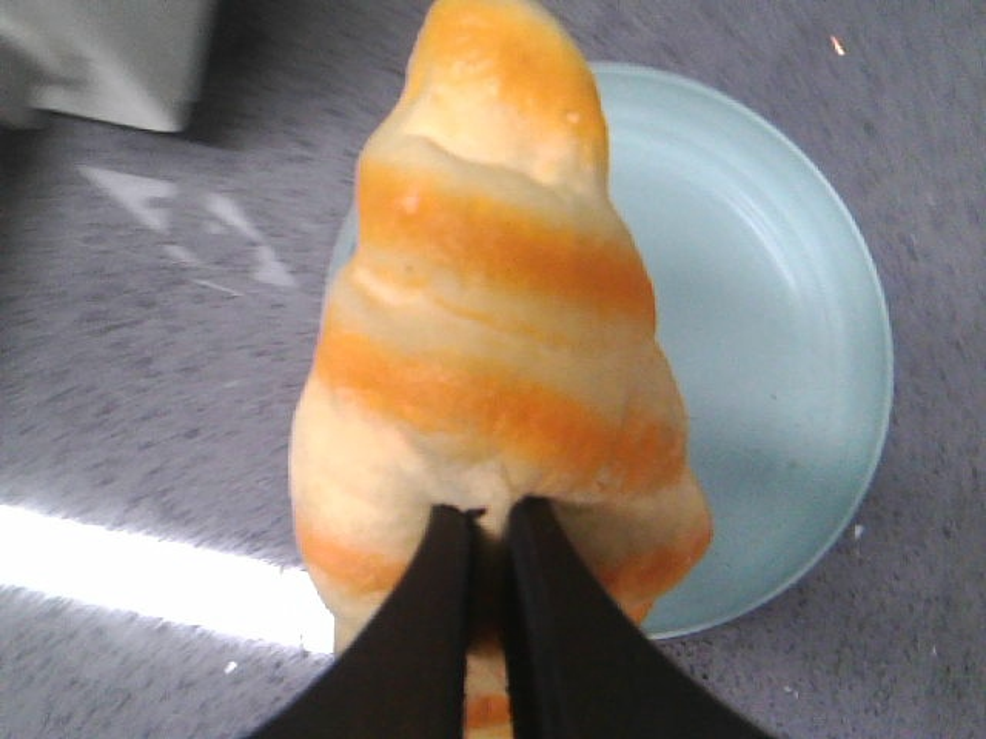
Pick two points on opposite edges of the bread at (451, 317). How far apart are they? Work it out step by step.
Actual size ≈ 5.6 cm
Edge pixels: (322, 330), (654, 299)
Apparent size = √((654 − 322)² + (330 − 299)²) = 333 px
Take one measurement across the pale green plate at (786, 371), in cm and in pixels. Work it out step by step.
Actual size ≈ 17.8 cm
Edge pixels: (734, 101), (778, 595)
Apparent size = √((778 − 734)² + (595 − 101)²) = 496 px
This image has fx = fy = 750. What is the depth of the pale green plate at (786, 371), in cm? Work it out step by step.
Distance from the camera = focal length × actual size ÷ apparent size = 750 × 17.8 ÷ 496 = 26.9 cm
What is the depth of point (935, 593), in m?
0.29
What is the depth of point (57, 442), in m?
0.27
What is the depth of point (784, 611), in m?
0.29
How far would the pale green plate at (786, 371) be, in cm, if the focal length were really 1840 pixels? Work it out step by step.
Distance from the camera = focal length × actual size ÷ apparent size = 1840 × 17.8 ÷ 496 = 66.0 cm
